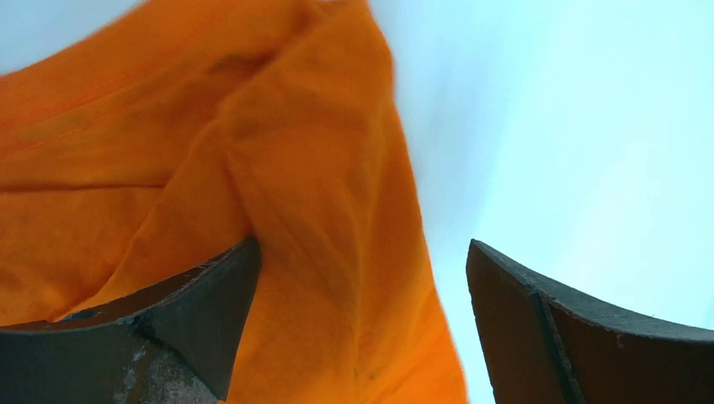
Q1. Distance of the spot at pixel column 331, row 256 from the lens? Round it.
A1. about 15 cm

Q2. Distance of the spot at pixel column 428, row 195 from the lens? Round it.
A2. about 18 cm

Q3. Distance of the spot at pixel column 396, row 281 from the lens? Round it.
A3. about 17 cm

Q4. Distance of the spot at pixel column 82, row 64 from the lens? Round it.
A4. about 11 cm

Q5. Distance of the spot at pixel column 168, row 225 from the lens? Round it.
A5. about 13 cm

